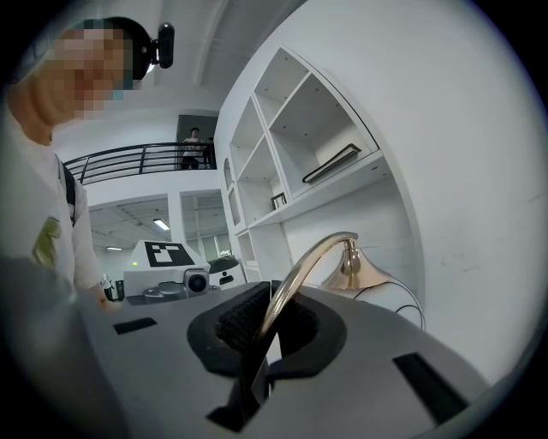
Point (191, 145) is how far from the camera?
Roughly 265.0 cm

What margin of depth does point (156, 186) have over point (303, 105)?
Roughly 144.7 cm

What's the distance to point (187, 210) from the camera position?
Roughly 308.0 cm

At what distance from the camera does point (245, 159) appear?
Roughly 88.9 cm

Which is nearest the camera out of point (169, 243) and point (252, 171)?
Point (169, 243)

